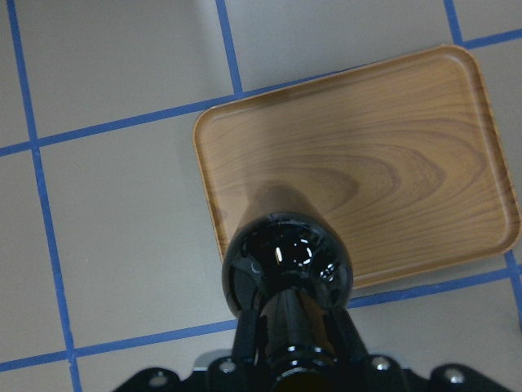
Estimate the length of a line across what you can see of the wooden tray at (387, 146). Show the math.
Physical size: about 31.5 cm
Edge pixels: (212, 217), (499, 142)
Size in pixels = sqrt((499 - 212)^2 + (217 - 142)^2) = 297 px
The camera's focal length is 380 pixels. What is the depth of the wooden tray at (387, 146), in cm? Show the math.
Depth = focal length * physical size / size in pixels = 380 * 31.5 / 297 = 40.3 cm
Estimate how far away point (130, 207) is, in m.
0.420
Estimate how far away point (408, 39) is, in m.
0.409
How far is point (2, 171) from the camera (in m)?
0.431
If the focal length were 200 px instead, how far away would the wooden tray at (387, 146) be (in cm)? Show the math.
Depth = focal length * physical size / size in pixels = 200 * 31.5 / 297 = 21.2 cm
